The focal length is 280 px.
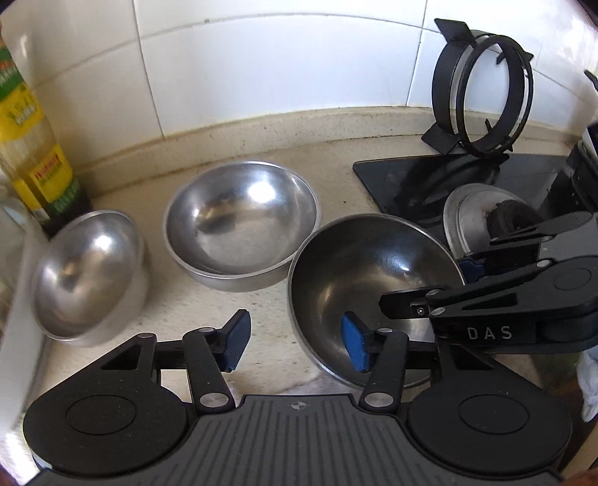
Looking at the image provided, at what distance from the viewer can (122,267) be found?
181 mm

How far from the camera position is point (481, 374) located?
6.2 centimetres

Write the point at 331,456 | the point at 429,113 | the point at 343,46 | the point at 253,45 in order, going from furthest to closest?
1. the point at 429,113
2. the point at 343,46
3. the point at 253,45
4. the point at 331,456

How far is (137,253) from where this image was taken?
172 mm

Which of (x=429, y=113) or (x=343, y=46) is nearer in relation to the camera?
(x=343, y=46)

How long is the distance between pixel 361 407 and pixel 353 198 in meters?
0.235

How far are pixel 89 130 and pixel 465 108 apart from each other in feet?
1.730

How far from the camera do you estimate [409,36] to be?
9.47 inches

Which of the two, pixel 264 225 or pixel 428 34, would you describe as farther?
pixel 428 34

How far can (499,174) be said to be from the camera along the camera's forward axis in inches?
12.23

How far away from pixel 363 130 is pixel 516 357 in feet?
1.014

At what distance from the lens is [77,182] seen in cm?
22.5

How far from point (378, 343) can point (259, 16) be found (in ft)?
0.941

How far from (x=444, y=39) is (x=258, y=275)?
0.370 meters

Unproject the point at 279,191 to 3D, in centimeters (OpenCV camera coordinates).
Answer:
(-1.4, -4.7, 21.2)

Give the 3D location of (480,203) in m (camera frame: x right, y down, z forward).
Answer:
(0.203, -0.055, 0.258)

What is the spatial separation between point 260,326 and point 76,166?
0.288 metres

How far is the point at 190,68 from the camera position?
0.717 ft

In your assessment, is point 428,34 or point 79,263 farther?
point 428,34

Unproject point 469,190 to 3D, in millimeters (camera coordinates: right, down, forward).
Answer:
(201, -72, 276)

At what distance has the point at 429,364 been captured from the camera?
0.271 feet

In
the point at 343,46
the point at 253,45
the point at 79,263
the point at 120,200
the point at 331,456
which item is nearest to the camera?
the point at 331,456

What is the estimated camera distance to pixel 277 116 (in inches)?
11.51
